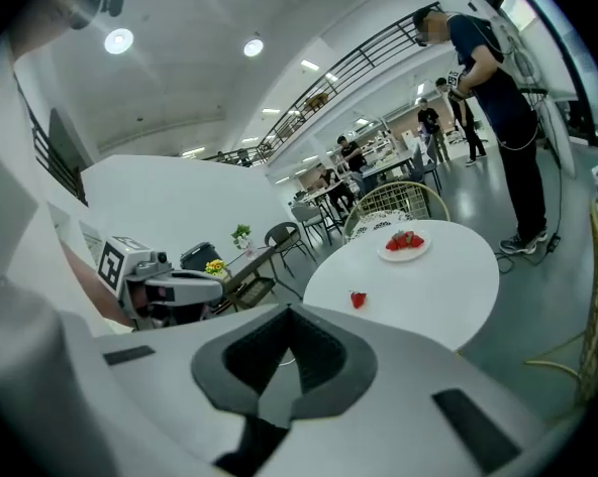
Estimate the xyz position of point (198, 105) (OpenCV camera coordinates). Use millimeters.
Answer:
(-3019, -4028, 3096)

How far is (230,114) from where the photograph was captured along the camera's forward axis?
407.8 cm

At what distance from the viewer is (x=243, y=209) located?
3.260m

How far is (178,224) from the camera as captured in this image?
230.1 cm

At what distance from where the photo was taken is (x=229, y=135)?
4886 mm

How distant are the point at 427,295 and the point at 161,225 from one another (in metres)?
3.272

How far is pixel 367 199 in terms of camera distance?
875 mm

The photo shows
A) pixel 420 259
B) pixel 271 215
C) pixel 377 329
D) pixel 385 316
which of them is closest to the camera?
pixel 377 329

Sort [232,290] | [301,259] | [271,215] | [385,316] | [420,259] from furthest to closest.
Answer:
[271,215]
[301,259]
[232,290]
[420,259]
[385,316]

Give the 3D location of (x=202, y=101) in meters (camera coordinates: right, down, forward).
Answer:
(-2.856, -4.096, 3.038)

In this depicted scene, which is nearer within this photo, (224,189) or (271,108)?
(224,189)

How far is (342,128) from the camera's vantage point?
12.757ft

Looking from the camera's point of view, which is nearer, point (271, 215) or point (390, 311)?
point (390, 311)

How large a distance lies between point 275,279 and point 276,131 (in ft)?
18.076

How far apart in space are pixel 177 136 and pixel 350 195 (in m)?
5.555

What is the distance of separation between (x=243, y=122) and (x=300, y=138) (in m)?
2.250

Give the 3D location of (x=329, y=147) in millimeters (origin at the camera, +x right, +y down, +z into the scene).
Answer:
(1065, -3056, 4607)

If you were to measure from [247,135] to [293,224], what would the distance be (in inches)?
204.92

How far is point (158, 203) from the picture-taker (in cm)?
210.4

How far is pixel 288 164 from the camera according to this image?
527.1 centimetres

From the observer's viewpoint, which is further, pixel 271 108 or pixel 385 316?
pixel 271 108

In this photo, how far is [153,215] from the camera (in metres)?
2.023

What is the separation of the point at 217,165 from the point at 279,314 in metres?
3.912
